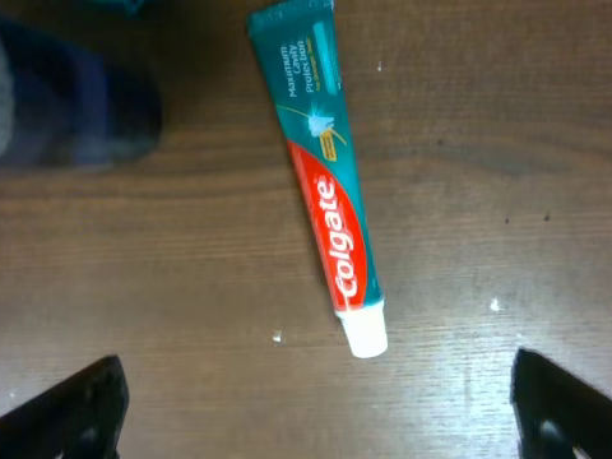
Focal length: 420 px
How big is the gap between the gripper tips and the toothpaste tube? Tell me briefly.
Answer: roughly 5.0 inches
